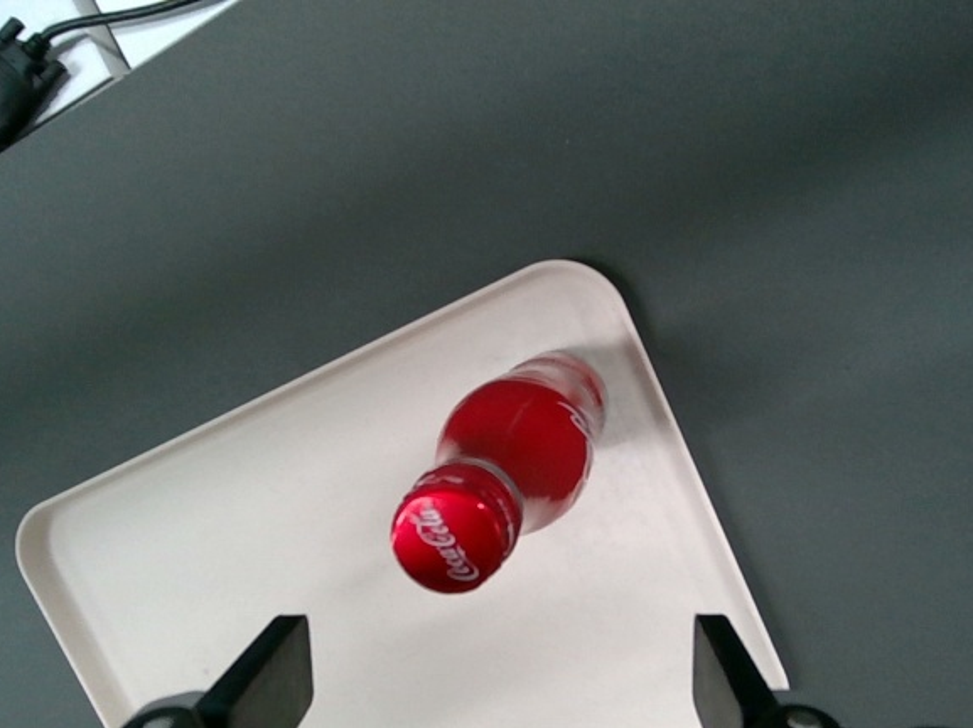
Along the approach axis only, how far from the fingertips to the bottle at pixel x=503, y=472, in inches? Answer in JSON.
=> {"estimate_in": 1.0}
